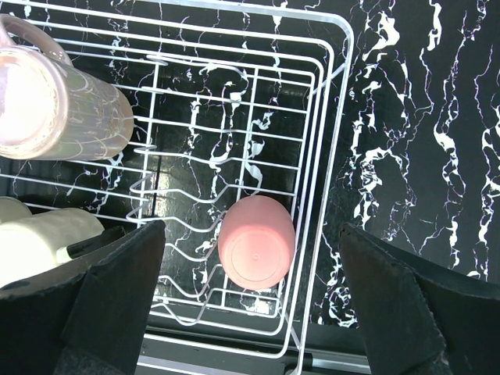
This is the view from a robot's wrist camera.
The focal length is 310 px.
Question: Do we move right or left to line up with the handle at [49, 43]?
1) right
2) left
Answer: 2

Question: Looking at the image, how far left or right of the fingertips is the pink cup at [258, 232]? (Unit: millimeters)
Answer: right 6 mm

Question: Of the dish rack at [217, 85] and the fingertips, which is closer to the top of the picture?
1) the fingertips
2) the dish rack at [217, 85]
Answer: 2

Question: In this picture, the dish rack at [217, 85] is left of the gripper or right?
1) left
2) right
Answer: 1

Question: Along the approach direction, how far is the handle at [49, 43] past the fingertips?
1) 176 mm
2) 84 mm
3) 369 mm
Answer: 1

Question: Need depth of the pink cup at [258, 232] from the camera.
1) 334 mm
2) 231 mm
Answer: 2

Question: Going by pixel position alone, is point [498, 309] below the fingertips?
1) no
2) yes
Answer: 2

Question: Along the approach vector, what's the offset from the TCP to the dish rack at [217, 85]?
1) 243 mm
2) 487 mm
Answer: 1

